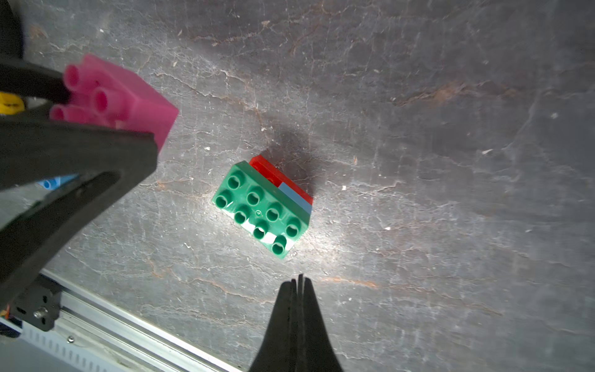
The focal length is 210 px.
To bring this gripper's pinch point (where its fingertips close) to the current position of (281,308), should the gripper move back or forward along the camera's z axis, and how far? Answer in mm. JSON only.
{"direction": "back", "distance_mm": 20}

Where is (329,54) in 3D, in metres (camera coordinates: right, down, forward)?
(0.029, -0.095, 0.169)

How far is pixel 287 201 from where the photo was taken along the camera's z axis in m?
0.146

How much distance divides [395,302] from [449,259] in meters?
0.063

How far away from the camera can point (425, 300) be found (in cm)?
19.7

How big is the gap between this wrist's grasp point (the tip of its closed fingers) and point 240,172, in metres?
0.079

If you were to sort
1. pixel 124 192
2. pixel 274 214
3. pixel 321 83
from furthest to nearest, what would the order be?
1. pixel 321 83
2. pixel 274 214
3. pixel 124 192

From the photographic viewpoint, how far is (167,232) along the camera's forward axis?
22.4 centimetres

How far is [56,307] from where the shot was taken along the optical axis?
10.58 inches

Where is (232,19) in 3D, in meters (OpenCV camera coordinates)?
(-0.051, -0.125, 0.174)

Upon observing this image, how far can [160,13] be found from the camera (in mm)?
182

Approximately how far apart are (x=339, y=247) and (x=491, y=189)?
133 mm

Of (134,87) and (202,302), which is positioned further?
(202,302)

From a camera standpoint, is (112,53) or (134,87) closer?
(134,87)

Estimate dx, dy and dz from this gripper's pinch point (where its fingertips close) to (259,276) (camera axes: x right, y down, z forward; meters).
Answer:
(-0.036, 0.044, 0.122)

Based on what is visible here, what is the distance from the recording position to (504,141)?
0.535ft

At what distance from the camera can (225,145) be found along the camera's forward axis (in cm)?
19.6

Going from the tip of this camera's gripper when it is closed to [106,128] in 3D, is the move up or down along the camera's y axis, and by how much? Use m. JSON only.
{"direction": "up", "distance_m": 0.067}

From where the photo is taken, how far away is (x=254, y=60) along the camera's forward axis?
0.178 meters

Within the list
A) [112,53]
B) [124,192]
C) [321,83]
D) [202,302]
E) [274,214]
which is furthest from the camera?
[202,302]

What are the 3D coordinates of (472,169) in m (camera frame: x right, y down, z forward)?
(0.146, -0.008, 0.170)

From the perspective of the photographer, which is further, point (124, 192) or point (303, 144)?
point (303, 144)

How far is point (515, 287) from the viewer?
183 millimetres

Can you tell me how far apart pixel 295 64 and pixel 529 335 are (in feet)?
1.010

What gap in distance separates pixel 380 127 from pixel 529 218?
0.140 m

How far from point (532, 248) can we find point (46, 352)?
1.901ft

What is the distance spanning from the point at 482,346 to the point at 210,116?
0.326 metres
